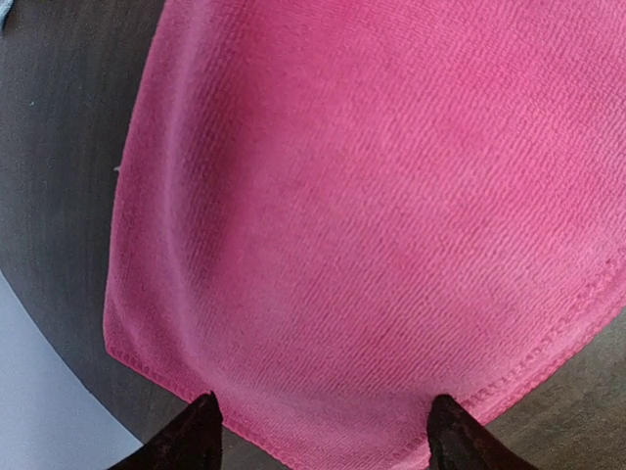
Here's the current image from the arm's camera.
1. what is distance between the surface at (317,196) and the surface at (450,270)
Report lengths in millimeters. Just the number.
36
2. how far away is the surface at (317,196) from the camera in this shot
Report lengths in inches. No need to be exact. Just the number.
3
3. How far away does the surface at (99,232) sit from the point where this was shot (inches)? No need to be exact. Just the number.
5
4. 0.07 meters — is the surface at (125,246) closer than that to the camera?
No.
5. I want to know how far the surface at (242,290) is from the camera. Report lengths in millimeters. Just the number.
96
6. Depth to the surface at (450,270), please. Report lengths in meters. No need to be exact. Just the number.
0.07
